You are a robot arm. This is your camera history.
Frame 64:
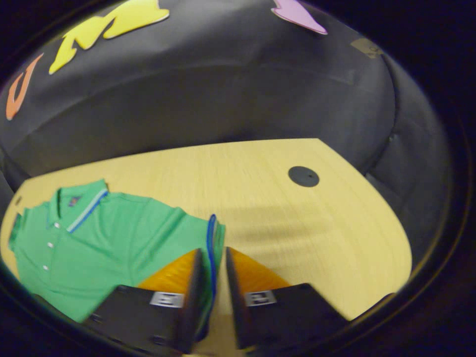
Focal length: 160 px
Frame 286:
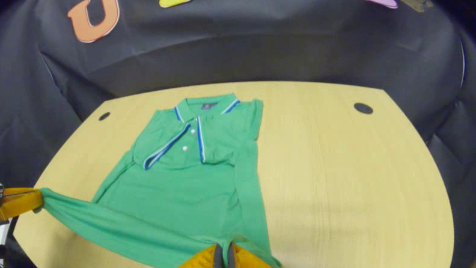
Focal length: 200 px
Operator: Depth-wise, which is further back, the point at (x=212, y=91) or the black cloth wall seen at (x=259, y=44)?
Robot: the point at (x=212, y=91)
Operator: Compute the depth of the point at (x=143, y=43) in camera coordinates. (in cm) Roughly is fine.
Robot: approx. 54 cm
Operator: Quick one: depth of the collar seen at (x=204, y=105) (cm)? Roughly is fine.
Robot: approx. 53 cm
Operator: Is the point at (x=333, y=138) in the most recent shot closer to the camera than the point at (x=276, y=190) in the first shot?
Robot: no
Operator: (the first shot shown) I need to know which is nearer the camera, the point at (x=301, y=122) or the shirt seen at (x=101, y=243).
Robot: the shirt seen at (x=101, y=243)
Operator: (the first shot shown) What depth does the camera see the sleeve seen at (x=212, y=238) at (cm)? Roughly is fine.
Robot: approx. 15 cm
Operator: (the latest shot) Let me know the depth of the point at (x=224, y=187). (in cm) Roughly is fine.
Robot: approx. 30 cm
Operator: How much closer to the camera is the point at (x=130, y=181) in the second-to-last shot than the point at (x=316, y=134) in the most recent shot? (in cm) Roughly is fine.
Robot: 15 cm
